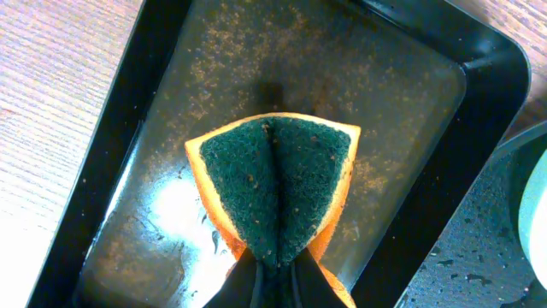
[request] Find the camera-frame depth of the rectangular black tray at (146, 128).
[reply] I'd say 6.5 inches.
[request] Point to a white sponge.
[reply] There isn't a white sponge in this view.
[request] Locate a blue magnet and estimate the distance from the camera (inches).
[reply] I don't see any blue magnet in this image.
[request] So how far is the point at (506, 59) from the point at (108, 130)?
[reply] About 8.2 inches, straight-line.
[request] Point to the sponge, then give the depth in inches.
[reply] (275, 185), 3.5 inches
